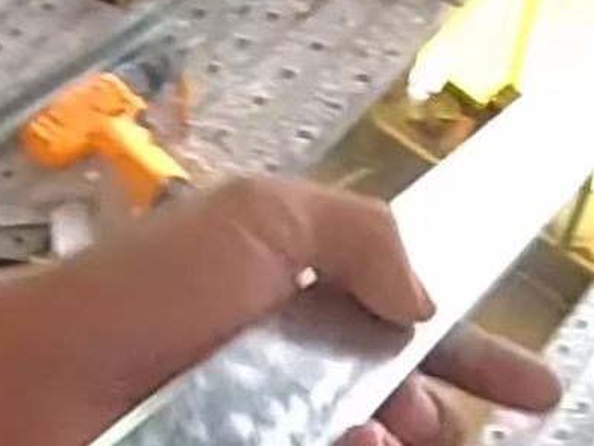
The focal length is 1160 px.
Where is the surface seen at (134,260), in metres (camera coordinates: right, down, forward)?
(-0.038, 0.009, 0.275)

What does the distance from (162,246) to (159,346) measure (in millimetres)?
23

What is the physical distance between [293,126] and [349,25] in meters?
0.156

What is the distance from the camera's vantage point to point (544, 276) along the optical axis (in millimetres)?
2662

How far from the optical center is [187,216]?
27.9 centimetres

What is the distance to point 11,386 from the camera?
282mm

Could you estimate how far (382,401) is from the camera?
0.948 ft

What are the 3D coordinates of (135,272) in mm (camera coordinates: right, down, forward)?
(-38, 12, 274)

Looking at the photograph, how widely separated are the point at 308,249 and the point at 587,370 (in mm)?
1407

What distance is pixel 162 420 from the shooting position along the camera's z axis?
25.1 centimetres

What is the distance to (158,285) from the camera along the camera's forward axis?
0.903 feet

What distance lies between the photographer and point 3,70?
131.9 cm

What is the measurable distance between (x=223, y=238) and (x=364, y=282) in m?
0.042

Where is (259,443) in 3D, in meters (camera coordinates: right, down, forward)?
(-0.008, 0.049, 0.259)

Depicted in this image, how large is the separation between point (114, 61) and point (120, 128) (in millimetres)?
94

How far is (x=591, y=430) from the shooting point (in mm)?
1578

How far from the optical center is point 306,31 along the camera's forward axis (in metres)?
1.369

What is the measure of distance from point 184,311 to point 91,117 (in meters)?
1.007
